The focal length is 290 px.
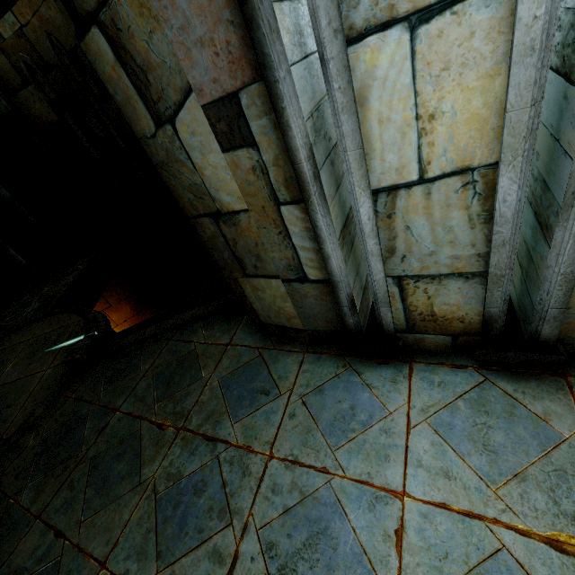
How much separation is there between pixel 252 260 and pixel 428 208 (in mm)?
1308

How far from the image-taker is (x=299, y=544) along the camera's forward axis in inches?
67.6

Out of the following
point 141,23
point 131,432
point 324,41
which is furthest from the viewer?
point 131,432

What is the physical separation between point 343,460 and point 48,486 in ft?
8.97

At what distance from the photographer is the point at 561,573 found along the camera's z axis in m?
1.32

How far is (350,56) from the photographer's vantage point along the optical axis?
1.22m

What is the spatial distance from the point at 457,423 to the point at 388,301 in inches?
35.9

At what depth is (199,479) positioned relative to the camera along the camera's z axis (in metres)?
2.21

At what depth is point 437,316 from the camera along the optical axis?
2.05m

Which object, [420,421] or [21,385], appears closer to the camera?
[420,421]

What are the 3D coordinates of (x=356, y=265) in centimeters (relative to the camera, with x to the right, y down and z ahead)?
(55, -18, 229)

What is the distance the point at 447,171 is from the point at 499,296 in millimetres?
863

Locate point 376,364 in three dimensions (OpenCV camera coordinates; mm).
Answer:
(753, 647, 2422)

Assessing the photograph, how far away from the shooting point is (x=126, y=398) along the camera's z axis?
10.3 feet

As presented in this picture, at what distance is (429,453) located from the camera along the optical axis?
1.83 metres

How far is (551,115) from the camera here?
1.44 metres

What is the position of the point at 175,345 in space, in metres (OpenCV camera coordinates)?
(-1.37, 0.71, 3.53)

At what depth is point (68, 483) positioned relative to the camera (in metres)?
2.58

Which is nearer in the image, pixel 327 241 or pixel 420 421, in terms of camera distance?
pixel 327 241

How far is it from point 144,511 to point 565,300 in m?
3.14

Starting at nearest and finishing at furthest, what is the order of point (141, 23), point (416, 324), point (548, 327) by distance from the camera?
1. point (141, 23)
2. point (548, 327)
3. point (416, 324)

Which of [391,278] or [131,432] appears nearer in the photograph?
[391,278]

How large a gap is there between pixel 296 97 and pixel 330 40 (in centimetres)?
27
